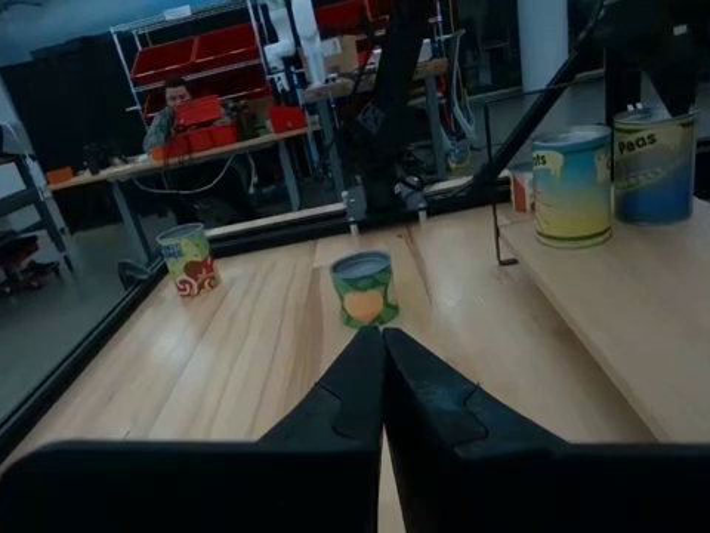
depth of the surface at 203,182
Answer:
approx. 3.09 m
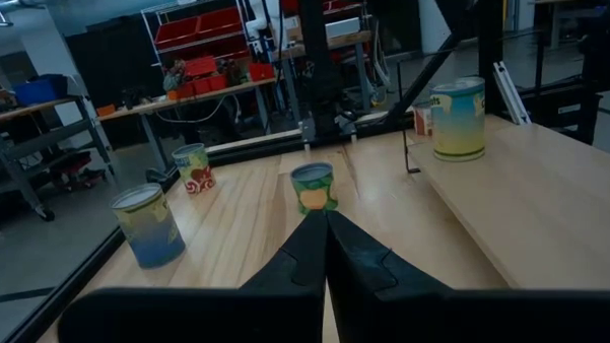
depth of the surface at 402,295
Answer:
approx. 0.06 m
